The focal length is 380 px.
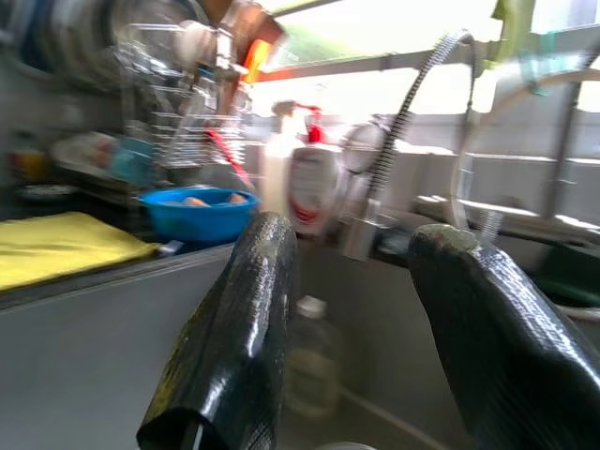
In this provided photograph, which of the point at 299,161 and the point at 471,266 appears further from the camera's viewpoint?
the point at 299,161

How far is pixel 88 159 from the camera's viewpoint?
2.570 feet

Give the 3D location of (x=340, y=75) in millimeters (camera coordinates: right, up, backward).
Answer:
(64, 231, -609)

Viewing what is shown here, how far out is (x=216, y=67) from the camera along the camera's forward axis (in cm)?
62.8

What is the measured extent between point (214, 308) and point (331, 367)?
0.494 m

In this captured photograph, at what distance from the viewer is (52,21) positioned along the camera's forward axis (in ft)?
2.698

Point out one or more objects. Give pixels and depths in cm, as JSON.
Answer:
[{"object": "bottle", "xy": [309, 362], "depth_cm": 50.4}]

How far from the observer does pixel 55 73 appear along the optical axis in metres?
0.894

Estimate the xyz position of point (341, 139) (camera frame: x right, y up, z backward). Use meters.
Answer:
(0.062, 0.122, -0.576)

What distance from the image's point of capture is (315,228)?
0.569m

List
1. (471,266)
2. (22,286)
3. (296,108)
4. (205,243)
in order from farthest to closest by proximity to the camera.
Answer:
(296,108)
(205,243)
(22,286)
(471,266)

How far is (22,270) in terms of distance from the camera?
39.5 centimetres

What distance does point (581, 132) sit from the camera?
1.267ft

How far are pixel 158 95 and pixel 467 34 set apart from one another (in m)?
0.482

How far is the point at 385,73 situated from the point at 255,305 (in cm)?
56.0

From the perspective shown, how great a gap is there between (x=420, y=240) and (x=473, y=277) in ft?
0.081

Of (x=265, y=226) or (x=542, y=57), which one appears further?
(x=542, y=57)

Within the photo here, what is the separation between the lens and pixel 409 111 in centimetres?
31.0
